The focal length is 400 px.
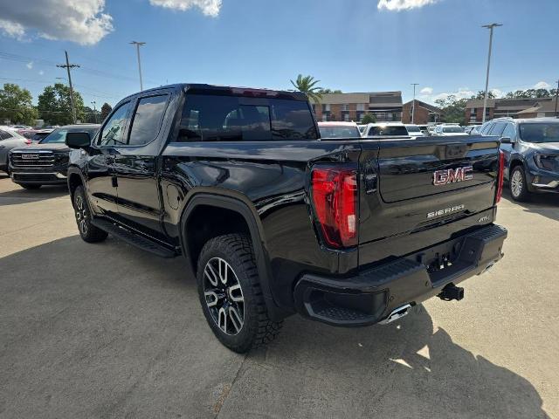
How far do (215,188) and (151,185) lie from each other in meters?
1.07

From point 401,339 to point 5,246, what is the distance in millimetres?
5265

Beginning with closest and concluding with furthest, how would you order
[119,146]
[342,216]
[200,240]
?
1. [342,216]
2. [200,240]
3. [119,146]

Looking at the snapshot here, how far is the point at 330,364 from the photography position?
8.66ft

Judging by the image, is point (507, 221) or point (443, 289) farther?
point (507, 221)

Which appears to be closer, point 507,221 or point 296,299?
point 296,299

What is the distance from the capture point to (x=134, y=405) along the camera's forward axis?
228cm

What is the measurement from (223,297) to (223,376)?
1.69 feet

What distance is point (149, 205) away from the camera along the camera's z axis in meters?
3.58

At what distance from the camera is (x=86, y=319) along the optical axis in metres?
3.30

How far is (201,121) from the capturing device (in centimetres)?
349

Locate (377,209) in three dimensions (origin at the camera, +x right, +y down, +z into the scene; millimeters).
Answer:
(509, 2, 2062)

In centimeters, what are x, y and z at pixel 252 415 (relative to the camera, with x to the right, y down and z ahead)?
(-15, 114, 219)

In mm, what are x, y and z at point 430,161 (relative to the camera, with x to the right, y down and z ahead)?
(870, -280, 2299)

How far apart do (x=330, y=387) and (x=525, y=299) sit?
7.28 feet

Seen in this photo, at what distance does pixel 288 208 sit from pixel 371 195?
17.3 inches

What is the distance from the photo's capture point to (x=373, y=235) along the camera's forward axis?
2074 mm

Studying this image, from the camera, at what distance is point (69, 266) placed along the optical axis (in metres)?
4.57

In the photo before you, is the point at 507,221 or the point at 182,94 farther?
the point at 507,221

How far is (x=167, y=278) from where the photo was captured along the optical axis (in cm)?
420

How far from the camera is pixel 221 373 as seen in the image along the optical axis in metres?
2.56

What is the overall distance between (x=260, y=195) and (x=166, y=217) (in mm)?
1362

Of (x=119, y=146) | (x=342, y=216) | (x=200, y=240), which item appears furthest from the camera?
(x=119, y=146)
